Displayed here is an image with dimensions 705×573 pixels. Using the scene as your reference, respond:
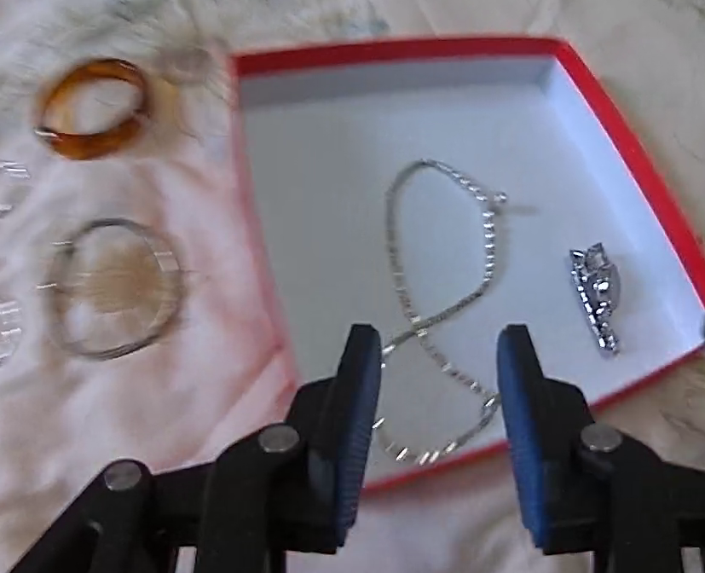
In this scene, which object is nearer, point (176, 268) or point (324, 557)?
point (324, 557)

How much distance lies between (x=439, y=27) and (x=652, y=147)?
164 millimetres

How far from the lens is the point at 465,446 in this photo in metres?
0.21

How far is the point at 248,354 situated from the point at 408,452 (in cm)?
7.9

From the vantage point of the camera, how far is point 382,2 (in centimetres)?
33.0

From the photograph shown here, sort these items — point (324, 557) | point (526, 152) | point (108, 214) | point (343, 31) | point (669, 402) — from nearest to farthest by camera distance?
point (324, 557), point (669, 402), point (108, 214), point (526, 152), point (343, 31)

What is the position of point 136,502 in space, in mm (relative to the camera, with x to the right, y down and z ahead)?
(-35, 35, 74)

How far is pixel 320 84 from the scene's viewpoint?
0.27m

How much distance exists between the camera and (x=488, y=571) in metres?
0.18

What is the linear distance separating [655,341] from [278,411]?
0.18 meters

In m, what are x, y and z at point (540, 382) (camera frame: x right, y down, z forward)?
(0.036, 0.020, 0.098)

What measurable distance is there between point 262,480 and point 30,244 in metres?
0.23

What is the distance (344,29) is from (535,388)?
0.951 ft

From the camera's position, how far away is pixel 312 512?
76 mm

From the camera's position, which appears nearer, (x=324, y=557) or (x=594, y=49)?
(x=324, y=557)

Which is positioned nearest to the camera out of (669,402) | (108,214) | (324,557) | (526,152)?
(324,557)

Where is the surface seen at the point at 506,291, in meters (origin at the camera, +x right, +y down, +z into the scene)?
(0.073, 0.003, 0.243)

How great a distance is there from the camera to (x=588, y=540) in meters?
0.07

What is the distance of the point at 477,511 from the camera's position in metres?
0.19

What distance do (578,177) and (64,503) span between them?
0.31 metres

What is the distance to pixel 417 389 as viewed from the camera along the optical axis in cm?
21.9

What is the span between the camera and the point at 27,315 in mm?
224
